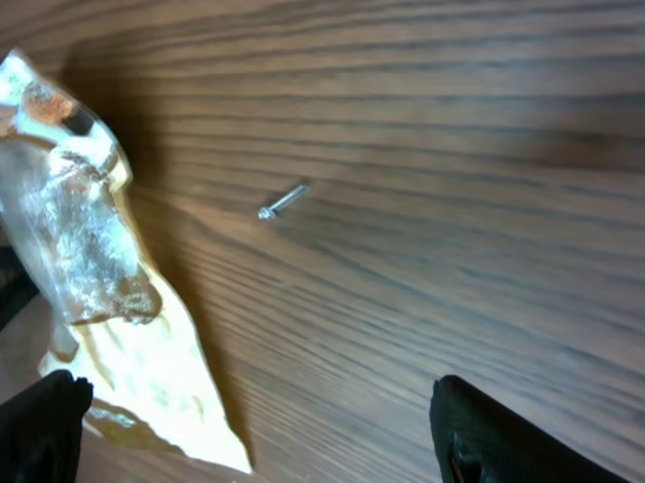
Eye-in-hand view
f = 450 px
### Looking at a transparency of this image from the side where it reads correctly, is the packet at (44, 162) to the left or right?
left

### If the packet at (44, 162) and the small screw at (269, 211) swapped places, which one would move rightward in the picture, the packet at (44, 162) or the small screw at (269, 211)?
the packet

